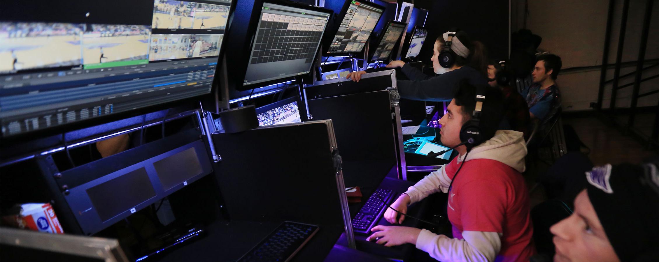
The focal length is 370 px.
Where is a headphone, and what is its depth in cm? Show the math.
Location: (474, 122)
Edges: (468, 150), (482, 86)
Span in pixels = √((482 − 468)² + (150 − 86)²) = 66 px
True span ≈ 21.5 cm
Distance = focal length × true span ÷ span in pixels = 370 × 21.5 ÷ 66 = 120.5 cm
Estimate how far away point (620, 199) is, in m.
0.722
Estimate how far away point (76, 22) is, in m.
0.824
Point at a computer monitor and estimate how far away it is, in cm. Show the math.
Location: (279, 112)
Edges: (256, 117), (299, 109)
Span in pixels = √((299 − 256)² + (117 − 109)²) = 44 px
True span ≈ 19.0 cm
Distance = focal length × true span ÷ span in pixels = 370 × 19.0 ÷ 44 = 159.8 cm
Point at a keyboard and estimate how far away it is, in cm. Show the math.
Location: (371, 211)
Edges: (356, 232), (387, 189)
Span in pixels = √((387 − 356)² + (232 − 189)²) = 53 px
True span ≈ 20.5 cm
Distance = focal length × true span ÷ span in pixels = 370 × 20.5 ÷ 53 = 143.1 cm
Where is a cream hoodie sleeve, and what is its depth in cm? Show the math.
Location: (429, 185)
Edges: (410, 196), (447, 175)
Span in pixels = √((447 − 410)² + (196 − 175)²) = 43 px
True span ≈ 17.7 cm
Distance = focal length × true span ÷ span in pixels = 370 × 17.7 ÷ 43 = 152.3 cm
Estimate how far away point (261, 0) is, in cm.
117.3
